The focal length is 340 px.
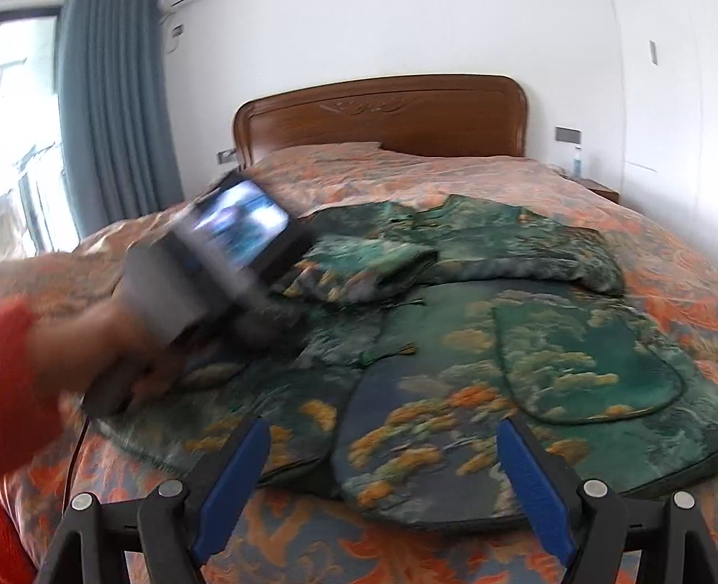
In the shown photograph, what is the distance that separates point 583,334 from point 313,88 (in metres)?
2.015

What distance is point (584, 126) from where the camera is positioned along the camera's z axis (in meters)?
1.651

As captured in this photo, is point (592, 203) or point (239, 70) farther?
point (239, 70)

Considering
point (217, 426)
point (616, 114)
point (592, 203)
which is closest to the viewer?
point (217, 426)

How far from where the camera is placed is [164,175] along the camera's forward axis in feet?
6.683

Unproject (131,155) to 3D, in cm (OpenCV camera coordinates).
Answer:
(-146.8, -89.3, 172.4)

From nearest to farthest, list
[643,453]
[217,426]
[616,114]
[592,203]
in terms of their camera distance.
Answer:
[643,453] → [217,426] → [592,203] → [616,114]

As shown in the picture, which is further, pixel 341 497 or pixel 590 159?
pixel 590 159

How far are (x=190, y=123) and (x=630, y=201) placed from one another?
3030 millimetres

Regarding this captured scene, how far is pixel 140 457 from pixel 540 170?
4.775 feet

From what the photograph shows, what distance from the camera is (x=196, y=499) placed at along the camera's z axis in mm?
66

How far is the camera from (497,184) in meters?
0.909

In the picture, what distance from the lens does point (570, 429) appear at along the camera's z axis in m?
0.154

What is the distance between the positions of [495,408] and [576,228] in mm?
403

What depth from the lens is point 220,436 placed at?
0.183m

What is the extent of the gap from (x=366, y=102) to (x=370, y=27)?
0.525 meters

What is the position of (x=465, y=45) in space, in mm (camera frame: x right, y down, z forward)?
(591, -1475, 1574)

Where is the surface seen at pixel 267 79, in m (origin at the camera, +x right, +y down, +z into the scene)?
(-0.595, -1.353, 1.834)

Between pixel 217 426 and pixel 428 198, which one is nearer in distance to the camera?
pixel 217 426

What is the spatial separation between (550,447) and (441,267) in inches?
10.09

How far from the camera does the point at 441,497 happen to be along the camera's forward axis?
138 mm

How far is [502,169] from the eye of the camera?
3.885ft

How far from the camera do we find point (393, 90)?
1.695 meters
